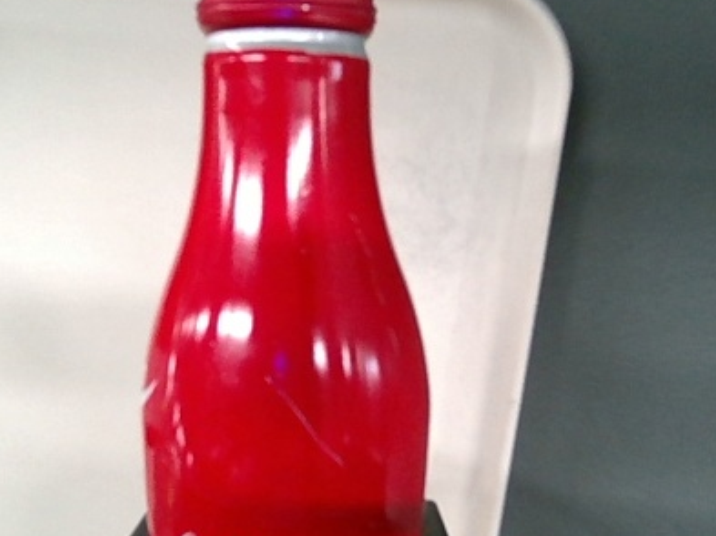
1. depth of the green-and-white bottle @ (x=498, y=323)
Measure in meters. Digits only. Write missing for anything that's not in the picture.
missing
